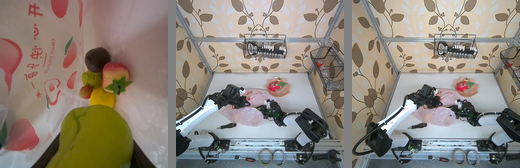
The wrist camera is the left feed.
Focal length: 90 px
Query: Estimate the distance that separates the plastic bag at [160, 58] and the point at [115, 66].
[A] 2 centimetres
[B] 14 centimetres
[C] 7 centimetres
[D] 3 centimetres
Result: [C]
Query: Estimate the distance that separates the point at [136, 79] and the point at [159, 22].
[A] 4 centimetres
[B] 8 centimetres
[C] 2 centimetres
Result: [B]
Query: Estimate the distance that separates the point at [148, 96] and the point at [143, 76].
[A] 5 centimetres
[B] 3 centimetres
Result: [B]
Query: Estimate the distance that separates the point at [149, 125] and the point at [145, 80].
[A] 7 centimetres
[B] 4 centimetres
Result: [A]
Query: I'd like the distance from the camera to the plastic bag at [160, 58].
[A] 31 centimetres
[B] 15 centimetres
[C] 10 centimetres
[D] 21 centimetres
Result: [C]
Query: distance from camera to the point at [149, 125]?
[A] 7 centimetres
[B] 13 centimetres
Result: [B]
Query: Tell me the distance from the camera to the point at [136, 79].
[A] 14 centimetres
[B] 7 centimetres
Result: [A]
